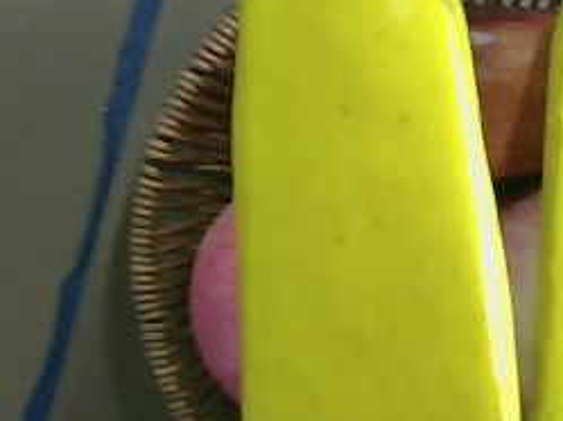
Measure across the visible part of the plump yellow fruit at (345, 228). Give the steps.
Actual size: about 3.5 cm
Edges: (240, 233), (495, 223)
Size in pixels = sqrt((495 - 240)^2 + (233 - 223)^2) = 255 px
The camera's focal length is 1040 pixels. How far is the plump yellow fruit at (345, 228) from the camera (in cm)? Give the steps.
Distance = focal length * actual size / size in pixels = 1040 * 3.5 / 255 = 14.3 cm
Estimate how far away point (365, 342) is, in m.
0.135
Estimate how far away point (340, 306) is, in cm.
13.7
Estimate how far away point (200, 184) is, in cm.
35.6
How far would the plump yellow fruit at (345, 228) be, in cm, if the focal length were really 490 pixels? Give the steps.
Distance = focal length * actual size / size in pixels = 490 * 3.5 / 255 = 6.7 cm
